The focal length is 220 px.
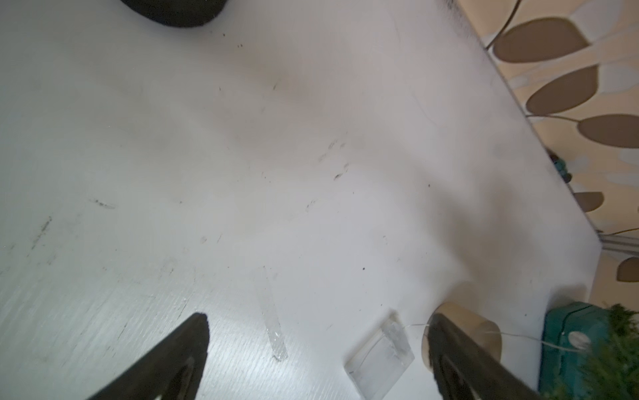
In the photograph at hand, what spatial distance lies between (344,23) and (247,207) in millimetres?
196

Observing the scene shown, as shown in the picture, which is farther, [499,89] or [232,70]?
[499,89]

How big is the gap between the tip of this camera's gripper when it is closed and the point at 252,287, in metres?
0.120

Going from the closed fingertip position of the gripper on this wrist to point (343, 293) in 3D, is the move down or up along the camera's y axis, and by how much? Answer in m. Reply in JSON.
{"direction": "down", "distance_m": 0.044}

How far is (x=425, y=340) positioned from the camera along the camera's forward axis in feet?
0.971

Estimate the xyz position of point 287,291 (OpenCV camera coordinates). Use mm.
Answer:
(-30, 82, 212)

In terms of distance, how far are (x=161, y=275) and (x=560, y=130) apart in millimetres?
642

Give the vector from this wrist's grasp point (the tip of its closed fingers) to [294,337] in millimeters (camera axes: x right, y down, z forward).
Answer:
(-24, 75, 122)

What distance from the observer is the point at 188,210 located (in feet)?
0.569

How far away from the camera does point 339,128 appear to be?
0.746ft

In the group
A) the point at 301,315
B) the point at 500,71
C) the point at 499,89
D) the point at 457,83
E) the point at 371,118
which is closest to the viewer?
the point at 301,315

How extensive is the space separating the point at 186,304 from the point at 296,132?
0.163 m

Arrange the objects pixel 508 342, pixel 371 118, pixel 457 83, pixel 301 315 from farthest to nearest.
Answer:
pixel 508 342, pixel 457 83, pixel 371 118, pixel 301 315

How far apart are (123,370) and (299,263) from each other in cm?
14.6

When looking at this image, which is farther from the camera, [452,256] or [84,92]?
[452,256]

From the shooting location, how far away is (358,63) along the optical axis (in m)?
0.233

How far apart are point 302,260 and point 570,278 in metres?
0.667

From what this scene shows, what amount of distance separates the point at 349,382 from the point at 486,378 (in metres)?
0.235

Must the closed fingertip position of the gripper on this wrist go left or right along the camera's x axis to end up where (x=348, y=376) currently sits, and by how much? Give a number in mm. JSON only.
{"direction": "right", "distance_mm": 33}

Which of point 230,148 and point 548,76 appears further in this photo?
point 548,76

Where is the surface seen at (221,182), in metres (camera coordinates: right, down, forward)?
(-0.080, -0.013, 0.182)

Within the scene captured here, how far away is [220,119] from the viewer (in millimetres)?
180

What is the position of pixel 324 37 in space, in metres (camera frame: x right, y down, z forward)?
(0.006, -0.147, 0.215)

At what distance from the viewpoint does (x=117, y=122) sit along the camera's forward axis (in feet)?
0.501

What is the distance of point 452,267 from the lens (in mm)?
317

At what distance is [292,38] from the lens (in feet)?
0.662

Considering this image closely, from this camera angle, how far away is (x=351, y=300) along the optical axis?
0.244 metres
